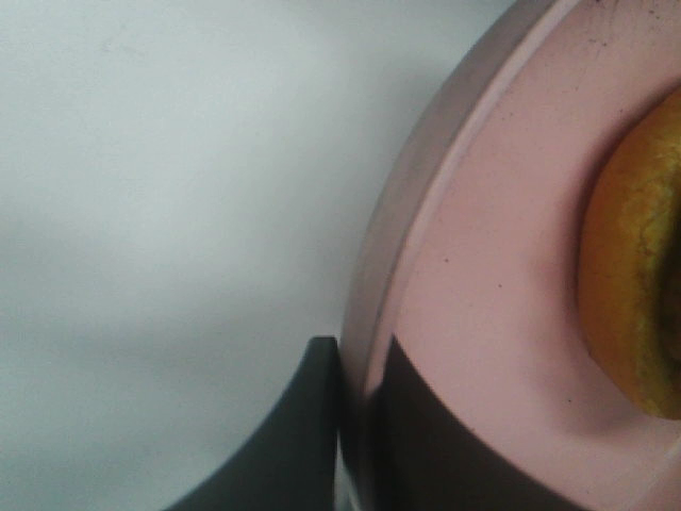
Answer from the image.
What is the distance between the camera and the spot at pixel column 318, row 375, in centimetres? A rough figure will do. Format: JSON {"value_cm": 10}
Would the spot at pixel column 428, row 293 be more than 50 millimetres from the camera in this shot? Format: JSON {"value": true}
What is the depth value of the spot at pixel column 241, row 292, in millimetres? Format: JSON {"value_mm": 206}
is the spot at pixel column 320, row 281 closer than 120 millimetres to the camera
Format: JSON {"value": false}
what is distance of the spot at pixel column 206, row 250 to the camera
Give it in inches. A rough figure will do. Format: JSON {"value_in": 8}
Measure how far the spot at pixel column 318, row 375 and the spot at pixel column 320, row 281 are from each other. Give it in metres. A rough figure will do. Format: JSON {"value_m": 0.13}
